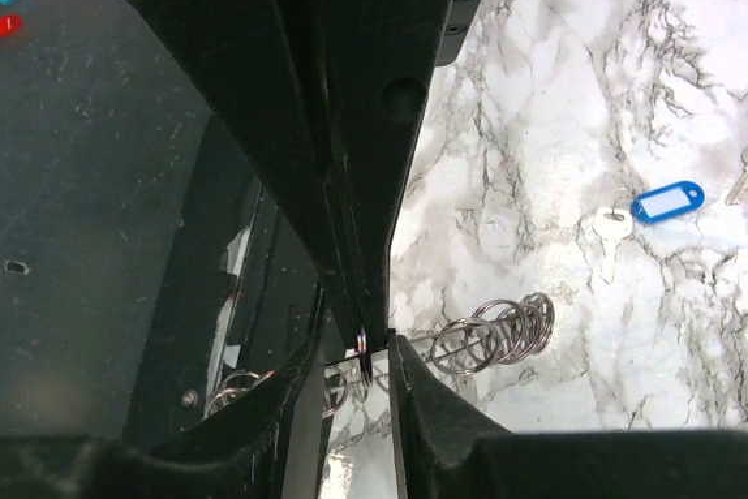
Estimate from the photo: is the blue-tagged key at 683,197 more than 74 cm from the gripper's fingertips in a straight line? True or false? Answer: false
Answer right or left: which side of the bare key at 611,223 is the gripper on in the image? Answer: left
